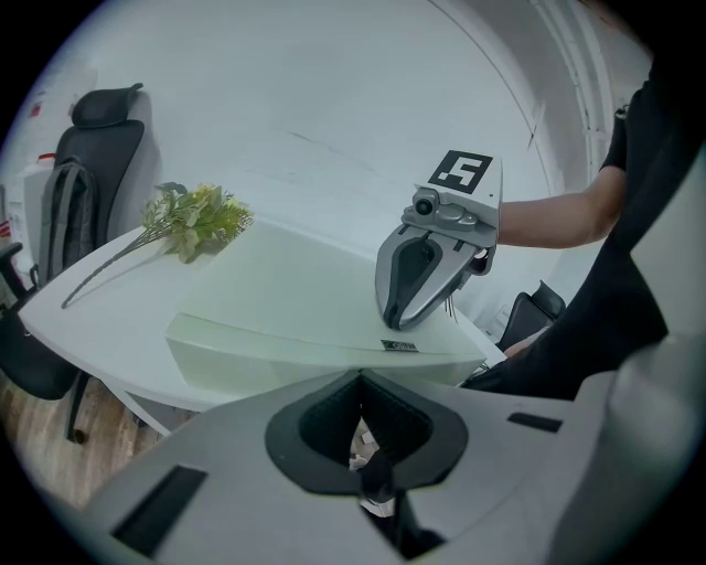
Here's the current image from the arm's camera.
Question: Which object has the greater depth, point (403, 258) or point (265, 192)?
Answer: point (265, 192)

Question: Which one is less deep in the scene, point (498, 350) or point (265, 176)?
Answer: point (498, 350)

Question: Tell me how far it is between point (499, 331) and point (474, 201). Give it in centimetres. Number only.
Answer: 237.6

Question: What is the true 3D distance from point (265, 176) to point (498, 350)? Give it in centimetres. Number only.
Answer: 93.8

